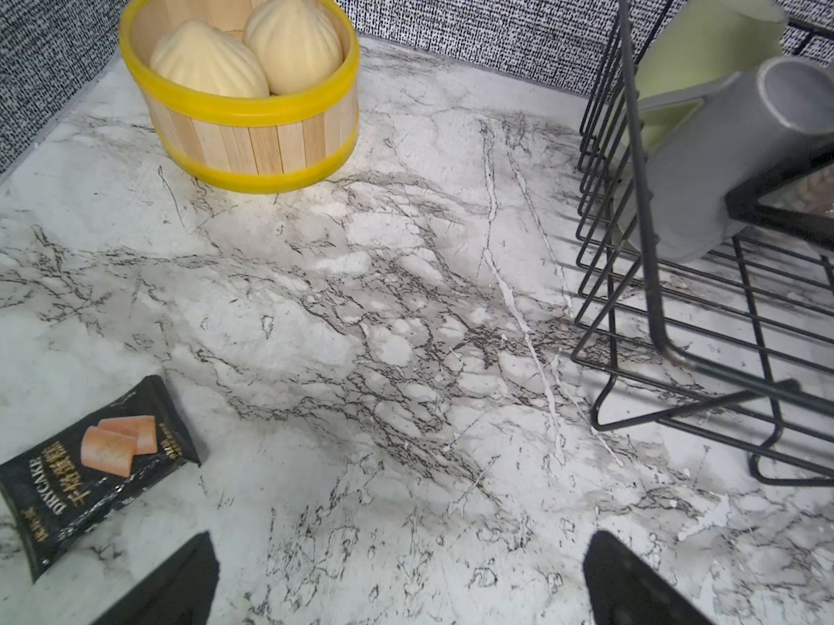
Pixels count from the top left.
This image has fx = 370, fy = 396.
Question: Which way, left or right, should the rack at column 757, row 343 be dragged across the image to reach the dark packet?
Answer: Left

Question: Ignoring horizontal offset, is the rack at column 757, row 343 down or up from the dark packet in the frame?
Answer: Up

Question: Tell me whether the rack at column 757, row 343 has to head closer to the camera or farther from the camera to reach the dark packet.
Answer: Closer

